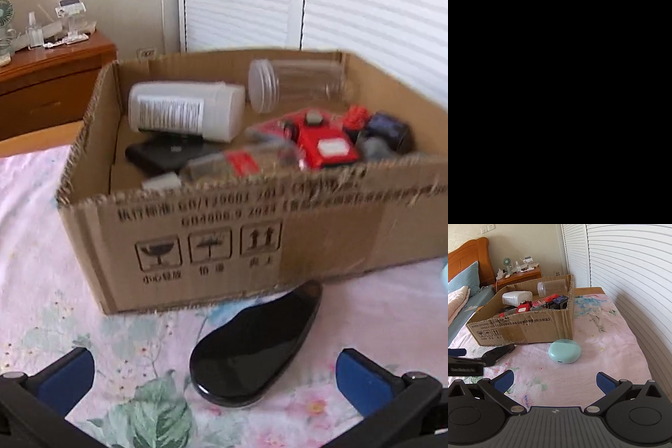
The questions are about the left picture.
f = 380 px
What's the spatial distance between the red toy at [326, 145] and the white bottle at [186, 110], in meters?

0.114

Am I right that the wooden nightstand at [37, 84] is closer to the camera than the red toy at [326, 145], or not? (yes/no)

No

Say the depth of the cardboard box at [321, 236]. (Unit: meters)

0.184

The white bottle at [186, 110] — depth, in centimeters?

27.4

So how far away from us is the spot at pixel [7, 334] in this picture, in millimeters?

183

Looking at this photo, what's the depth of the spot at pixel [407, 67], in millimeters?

511

